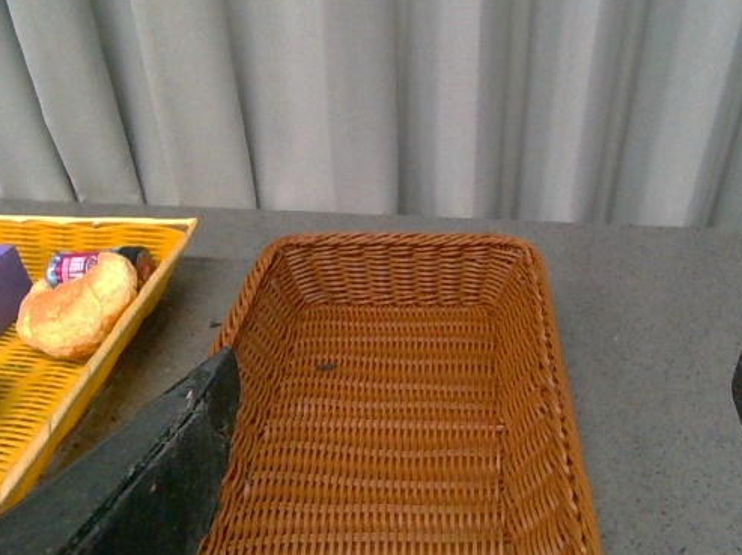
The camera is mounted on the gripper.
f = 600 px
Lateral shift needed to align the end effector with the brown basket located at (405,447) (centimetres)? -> left 2
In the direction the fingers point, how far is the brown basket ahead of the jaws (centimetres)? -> 20
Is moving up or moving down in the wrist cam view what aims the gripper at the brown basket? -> down
